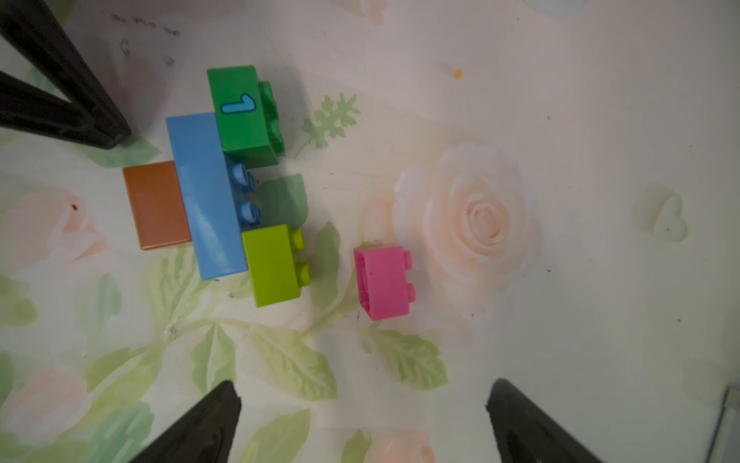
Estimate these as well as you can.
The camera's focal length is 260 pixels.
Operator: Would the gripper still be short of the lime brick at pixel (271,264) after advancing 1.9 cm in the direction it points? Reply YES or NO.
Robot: YES
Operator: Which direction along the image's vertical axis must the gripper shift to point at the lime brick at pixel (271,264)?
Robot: up
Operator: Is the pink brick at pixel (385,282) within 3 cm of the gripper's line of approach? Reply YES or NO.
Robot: YES
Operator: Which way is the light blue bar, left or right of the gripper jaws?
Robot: left
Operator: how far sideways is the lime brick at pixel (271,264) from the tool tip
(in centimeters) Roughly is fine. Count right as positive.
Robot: -4
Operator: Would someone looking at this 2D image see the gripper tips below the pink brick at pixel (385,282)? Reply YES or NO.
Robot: YES
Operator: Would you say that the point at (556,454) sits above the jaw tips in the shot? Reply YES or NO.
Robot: NO
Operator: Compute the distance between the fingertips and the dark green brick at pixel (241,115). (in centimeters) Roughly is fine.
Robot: 12
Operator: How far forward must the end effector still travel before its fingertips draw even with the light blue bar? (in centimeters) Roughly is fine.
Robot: 4
